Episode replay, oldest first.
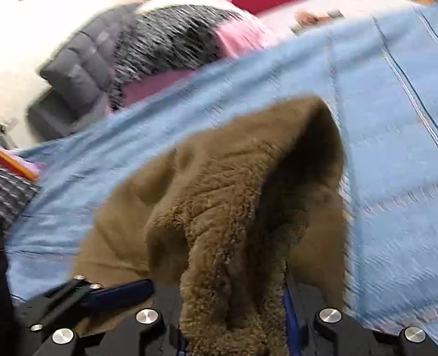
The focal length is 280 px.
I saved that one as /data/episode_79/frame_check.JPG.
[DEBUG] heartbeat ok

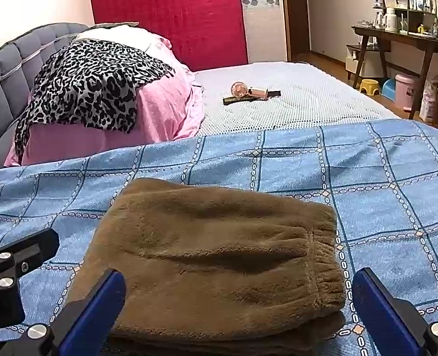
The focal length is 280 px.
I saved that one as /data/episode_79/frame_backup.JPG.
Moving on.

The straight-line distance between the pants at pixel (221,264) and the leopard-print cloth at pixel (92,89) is 91.1 centimetres.
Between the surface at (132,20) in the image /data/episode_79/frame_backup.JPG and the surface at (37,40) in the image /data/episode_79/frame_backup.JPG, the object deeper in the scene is the surface at (132,20) in the image /data/episode_79/frame_backup.JPG.
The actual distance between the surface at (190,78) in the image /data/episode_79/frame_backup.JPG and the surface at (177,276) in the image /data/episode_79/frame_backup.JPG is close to 201.9 centimetres.
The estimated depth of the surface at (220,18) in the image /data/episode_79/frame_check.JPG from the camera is 114.8 centimetres.
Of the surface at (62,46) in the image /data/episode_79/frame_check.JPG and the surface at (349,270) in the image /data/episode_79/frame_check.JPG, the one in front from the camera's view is the surface at (349,270) in the image /data/episode_79/frame_check.JPG.
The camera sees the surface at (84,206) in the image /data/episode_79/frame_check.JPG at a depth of 60.7 centimetres.
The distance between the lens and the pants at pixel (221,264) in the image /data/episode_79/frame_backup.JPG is 26.0 centimetres.
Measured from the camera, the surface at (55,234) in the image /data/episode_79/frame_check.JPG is 58.2 centimetres away.
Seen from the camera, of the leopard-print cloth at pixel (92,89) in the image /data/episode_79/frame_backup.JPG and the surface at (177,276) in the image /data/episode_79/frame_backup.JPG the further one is the leopard-print cloth at pixel (92,89) in the image /data/episode_79/frame_backup.JPG.
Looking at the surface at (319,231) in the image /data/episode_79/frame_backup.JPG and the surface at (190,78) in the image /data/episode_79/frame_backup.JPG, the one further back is the surface at (190,78) in the image /data/episode_79/frame_backup.JPG.
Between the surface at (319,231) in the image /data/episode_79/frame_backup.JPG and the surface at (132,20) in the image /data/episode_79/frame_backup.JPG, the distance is 344.8 centimetres.
